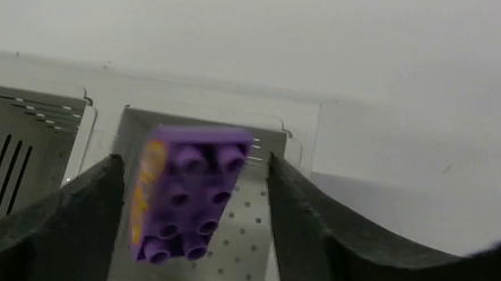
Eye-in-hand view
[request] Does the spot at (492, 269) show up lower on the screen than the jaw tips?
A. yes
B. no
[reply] A. yes
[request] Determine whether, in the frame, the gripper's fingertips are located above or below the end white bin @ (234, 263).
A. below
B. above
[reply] B. above
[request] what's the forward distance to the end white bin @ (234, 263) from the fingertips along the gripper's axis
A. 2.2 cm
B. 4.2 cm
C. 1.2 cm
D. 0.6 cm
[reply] A. 2.2 cm
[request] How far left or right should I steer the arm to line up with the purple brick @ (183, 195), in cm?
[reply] Left: 0.3 cm.
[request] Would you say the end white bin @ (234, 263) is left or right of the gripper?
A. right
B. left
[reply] A. right
